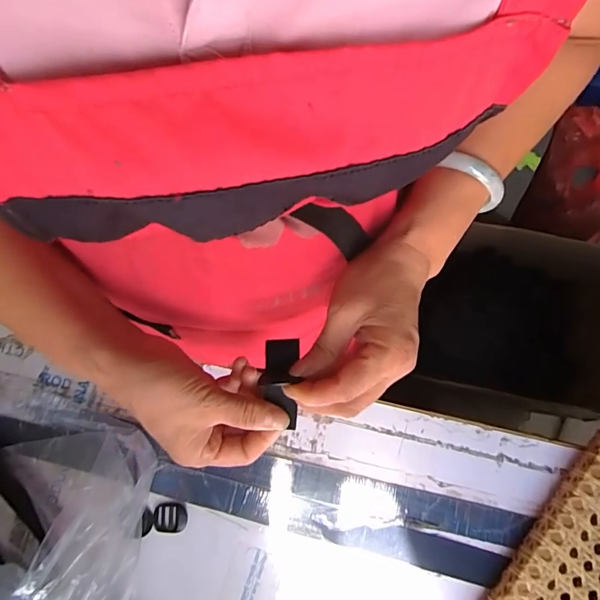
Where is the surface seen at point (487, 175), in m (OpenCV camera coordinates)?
(0.130, -0.087, 0.297)

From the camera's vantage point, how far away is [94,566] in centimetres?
40.0

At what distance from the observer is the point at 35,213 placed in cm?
19.2

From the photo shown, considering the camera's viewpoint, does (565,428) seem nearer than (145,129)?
No

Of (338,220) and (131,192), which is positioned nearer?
(131,192)

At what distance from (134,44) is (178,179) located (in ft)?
0.157

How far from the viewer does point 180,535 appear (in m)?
0.495

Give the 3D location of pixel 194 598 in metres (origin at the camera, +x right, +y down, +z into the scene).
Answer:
(-0.119, 0.338, 0.483)

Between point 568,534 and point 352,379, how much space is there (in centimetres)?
39.9

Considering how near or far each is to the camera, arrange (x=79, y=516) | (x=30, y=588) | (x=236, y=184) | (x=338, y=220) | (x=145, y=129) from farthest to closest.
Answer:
(x=79, y=516)
(x=30, y=588)
(x=338, y=220)
(x=236, y=184)
(x=145, y=129)

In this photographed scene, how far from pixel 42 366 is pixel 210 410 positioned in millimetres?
355

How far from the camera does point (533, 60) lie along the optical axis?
0.191 metres

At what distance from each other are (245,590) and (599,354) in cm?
89.7

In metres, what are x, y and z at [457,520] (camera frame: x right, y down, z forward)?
(0.185, 0.260, 0.502)

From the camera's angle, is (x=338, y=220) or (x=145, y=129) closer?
(x=145, y=129)

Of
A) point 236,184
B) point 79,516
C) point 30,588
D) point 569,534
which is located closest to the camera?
point 236,184

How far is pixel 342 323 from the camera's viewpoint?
28.1cm

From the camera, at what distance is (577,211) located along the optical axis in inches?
40.70

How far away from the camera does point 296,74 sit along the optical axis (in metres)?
0.165

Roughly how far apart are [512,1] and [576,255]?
1102mm

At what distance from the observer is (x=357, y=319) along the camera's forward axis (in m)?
0.278

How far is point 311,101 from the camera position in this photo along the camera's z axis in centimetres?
17.4

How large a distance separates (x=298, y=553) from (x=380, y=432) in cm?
16.6
